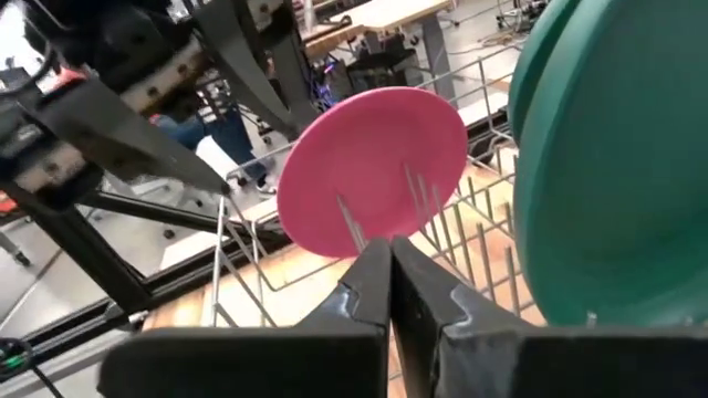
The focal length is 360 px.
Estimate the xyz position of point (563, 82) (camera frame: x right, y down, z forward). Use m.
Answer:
(0.068, -0.038, 0.116)

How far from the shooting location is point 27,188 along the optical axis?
0.552 ft

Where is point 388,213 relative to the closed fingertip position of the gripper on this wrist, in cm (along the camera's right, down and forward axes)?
(2.7, -0.4, 27.5)

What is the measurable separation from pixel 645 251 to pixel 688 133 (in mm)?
71

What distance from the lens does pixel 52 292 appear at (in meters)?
2.38

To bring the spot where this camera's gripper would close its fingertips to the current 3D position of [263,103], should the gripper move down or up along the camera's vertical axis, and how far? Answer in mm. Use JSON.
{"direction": "up", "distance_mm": 66}

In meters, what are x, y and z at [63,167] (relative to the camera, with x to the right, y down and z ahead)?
(-0.145, -0.016, 0.178)

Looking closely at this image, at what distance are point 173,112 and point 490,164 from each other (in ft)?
1.57

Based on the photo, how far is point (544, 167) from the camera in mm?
126

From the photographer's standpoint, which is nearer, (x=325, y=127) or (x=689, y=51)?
(x=689, y=51)

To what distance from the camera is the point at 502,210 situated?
1.513ft

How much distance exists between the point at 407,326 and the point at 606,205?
0.16 meters

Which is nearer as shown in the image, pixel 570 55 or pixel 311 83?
pixel 570 55

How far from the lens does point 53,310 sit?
2.19m

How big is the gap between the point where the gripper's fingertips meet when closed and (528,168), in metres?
0.07

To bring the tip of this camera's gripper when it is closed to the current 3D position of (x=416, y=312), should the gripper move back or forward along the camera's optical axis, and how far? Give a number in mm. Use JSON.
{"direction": "back", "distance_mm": 34}

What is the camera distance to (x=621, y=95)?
0.529ft

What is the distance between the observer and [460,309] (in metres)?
0.07

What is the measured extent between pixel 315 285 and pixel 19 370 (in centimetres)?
47.0

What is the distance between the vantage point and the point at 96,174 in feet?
0.64

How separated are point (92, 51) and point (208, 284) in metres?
0.45

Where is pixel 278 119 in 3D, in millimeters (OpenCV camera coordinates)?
(-37, -40, 180)

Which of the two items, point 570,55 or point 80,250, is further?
point 80,250

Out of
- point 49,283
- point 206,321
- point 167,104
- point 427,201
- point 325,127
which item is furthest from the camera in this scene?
point 49,283

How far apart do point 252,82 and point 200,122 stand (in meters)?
1.97

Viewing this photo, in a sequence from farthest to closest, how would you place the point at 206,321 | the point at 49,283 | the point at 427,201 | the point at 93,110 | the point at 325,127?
the point at 49,283 → the point at 206,321 → the point at 427,201 → the point at 325,127 → the point at 93,110

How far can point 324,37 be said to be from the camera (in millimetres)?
1944
